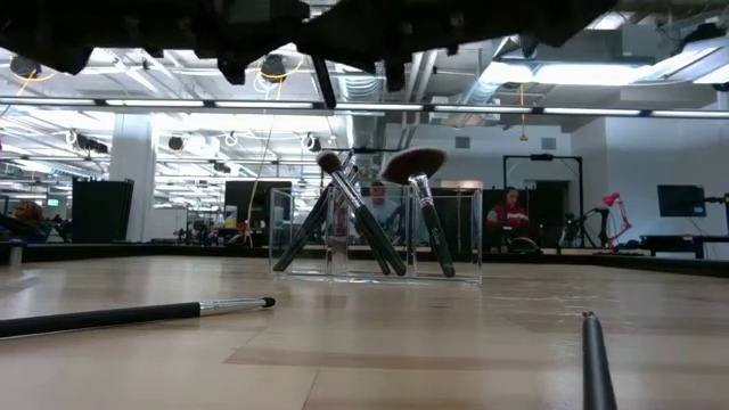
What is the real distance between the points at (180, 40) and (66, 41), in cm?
9.2
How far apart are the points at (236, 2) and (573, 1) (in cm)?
27.5
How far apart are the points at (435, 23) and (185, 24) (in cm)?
20.3
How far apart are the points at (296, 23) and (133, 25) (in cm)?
13.2
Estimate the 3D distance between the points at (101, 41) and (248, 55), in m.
0.119
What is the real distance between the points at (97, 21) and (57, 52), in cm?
4.2
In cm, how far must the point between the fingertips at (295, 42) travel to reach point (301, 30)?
1.5
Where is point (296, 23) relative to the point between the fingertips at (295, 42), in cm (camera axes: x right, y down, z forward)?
0.1, -1.8, 0.1
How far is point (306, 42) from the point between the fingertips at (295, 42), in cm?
2.0
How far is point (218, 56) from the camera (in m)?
0.379
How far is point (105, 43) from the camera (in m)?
0.317
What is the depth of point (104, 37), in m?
0.309
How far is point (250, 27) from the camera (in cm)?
30.8
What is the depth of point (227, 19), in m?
0.291
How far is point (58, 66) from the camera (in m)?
0.351
